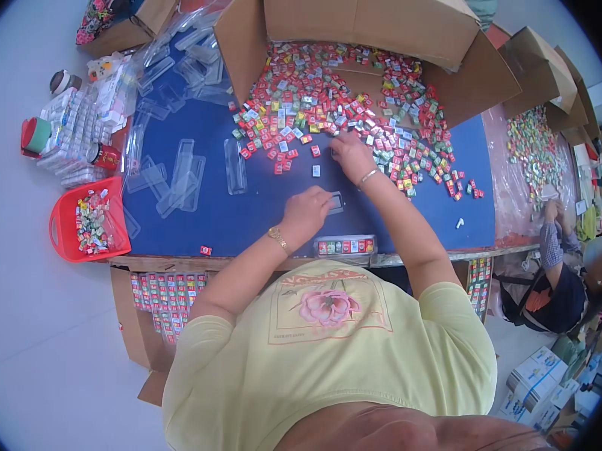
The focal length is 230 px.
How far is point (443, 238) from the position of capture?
544 mm

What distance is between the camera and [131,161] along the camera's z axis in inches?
19.67

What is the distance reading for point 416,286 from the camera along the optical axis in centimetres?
37.7

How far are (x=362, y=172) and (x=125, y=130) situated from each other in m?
0.675

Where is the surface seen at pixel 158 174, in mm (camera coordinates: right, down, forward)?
(-362, -132, 502)

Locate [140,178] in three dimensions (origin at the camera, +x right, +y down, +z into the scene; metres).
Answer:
(-0.428, -0.129, 0.505)

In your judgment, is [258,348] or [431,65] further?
[431,65]

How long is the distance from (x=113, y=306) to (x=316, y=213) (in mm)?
921

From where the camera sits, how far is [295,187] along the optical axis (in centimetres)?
52.4

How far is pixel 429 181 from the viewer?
1.748ft

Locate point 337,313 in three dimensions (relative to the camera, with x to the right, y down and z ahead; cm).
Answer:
(4.5, 10.7, 26.6)

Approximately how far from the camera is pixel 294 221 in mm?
417

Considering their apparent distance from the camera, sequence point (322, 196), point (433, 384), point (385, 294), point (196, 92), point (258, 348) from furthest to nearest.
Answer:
point (196, 92)
point (322, 196)
point (385, 294)
point (258, 348)
point (433, 384)

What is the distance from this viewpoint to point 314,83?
502 millimetres

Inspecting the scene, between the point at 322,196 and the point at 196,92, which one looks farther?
the point at 196,92

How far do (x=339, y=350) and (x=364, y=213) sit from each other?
38.9cm

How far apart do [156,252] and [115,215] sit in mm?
175

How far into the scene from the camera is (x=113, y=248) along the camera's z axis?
504 mm

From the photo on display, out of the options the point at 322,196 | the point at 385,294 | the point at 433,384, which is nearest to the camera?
the point at 433,384

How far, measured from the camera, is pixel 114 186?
0.498 meters

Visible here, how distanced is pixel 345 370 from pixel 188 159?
540 millimetres

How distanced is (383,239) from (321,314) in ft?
1.068

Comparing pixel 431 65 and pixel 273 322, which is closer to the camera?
pixel 273 322
